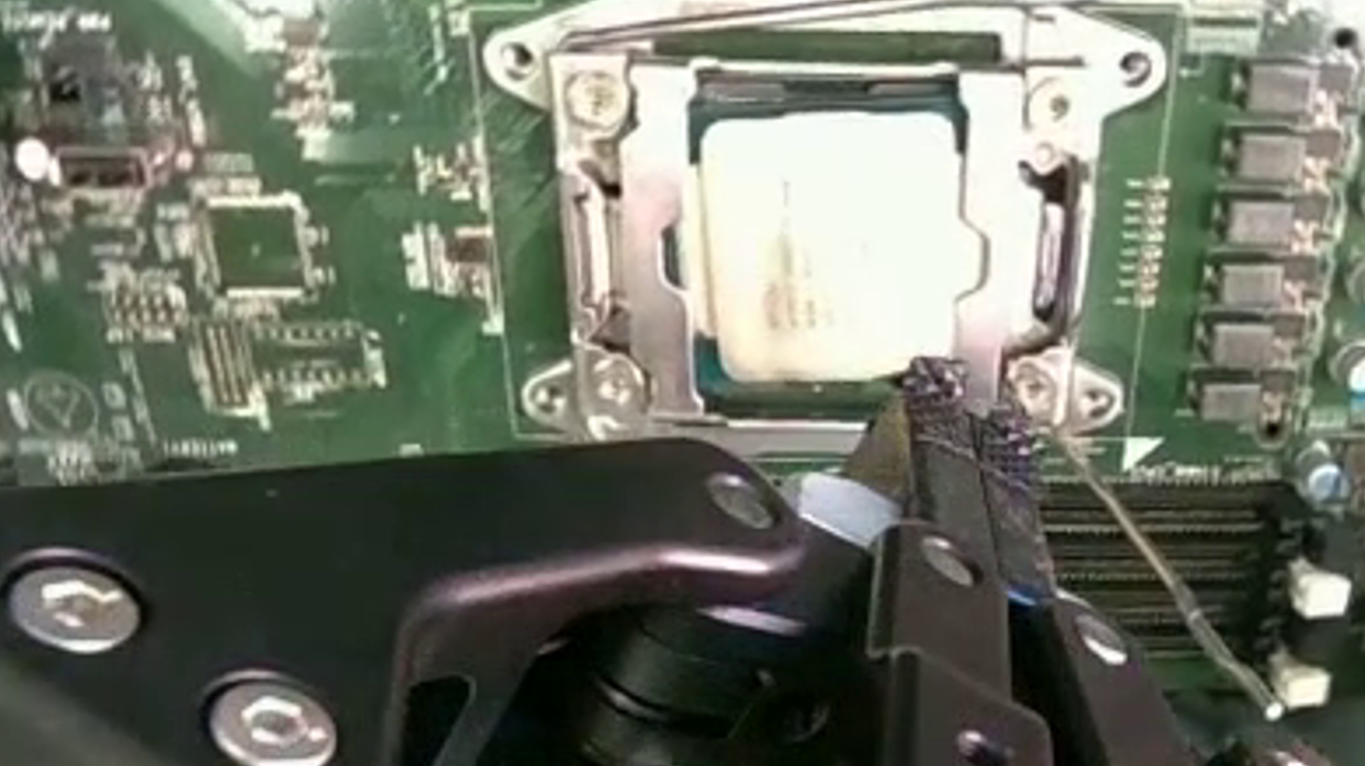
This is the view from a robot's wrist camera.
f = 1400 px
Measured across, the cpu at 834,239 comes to 4.7 centimeters.
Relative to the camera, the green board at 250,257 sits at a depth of 22.5 centimeters.
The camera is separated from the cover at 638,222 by 21.6 centimeters.
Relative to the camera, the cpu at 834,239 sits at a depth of 21.5 centimeters.
